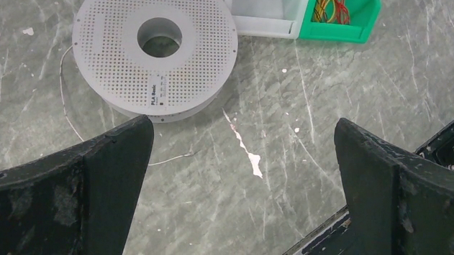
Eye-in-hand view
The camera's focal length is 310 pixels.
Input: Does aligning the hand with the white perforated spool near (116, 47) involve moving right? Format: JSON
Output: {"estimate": false}
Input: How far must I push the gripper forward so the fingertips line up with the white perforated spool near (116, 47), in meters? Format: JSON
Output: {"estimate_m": 0.189}
